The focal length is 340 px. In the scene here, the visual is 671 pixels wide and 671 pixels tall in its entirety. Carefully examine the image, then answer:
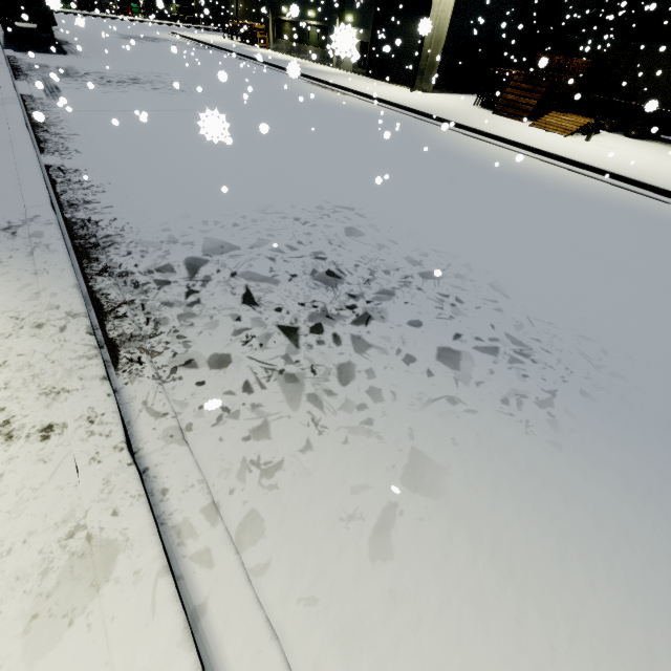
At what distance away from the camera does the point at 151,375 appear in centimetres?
343

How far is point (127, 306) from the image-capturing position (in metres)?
4.17

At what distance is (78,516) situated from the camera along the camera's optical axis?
229 centimetres

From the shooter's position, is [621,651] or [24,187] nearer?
[621,651]

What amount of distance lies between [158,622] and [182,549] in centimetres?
48

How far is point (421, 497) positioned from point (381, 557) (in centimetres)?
61

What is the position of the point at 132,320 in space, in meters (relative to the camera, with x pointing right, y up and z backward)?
(-2.43, 0.18, -4.02)

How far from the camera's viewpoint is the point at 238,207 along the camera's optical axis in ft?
22.2

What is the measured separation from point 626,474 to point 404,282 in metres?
3.51

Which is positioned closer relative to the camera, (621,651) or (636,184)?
(621,651)

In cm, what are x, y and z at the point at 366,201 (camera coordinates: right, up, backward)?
(71, 308, -773)

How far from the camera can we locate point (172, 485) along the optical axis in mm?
2676

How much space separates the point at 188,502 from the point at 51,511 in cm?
86

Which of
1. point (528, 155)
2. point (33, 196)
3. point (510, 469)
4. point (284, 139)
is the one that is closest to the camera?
point (510, 469)

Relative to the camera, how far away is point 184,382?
3.50m

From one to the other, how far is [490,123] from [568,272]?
13.5 m

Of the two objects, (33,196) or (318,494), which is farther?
(33,196)

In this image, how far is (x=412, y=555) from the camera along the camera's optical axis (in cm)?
257

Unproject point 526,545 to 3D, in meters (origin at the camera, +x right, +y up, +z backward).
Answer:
(1.55, -1.70, -2.71)

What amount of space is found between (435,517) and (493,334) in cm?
276

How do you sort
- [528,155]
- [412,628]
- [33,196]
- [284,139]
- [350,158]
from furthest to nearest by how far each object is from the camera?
[528,155] > [284,139] > [350,158] > [33,196] > [412,628]

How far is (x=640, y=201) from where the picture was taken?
33.2ft

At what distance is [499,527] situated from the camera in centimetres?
280
